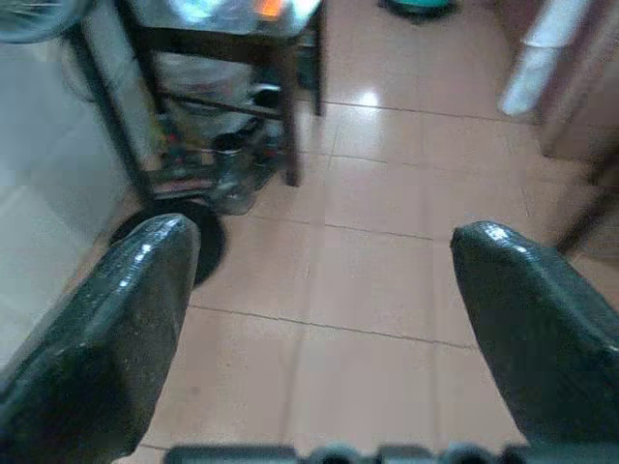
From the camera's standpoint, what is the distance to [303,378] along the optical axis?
806 mm

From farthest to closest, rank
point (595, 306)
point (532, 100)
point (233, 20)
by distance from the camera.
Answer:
1. point (532, 100)
2. point (233, 20)
3. point (595, 306)

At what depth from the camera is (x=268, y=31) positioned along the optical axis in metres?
0.824

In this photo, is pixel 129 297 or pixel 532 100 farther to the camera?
pixel 532 100

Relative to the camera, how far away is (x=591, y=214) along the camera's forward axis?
2.646ft

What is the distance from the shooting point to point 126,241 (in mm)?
81

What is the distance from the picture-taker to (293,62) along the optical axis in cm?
87.2

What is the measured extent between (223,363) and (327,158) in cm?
66.0

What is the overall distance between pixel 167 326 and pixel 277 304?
0.841 meters

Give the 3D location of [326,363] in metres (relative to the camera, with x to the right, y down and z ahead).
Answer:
(0.036, 0.292, 0.823)

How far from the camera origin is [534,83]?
1.260 metres

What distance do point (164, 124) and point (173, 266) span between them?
1.017 metres

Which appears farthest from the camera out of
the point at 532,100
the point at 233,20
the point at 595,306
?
the point at 532,100

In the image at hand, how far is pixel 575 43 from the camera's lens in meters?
1.084

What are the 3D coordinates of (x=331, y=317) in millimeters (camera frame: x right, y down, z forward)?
(49, 208, 882)

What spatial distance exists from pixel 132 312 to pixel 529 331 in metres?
0.069

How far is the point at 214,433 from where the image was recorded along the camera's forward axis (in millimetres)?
743

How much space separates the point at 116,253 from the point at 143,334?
18 mm

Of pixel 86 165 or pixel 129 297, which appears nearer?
pixel 129 297

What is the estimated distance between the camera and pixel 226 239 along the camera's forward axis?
1007 mm

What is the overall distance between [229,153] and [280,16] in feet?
1.044

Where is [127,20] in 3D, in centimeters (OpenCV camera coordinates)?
(-38.9, -43.5, 84.4)
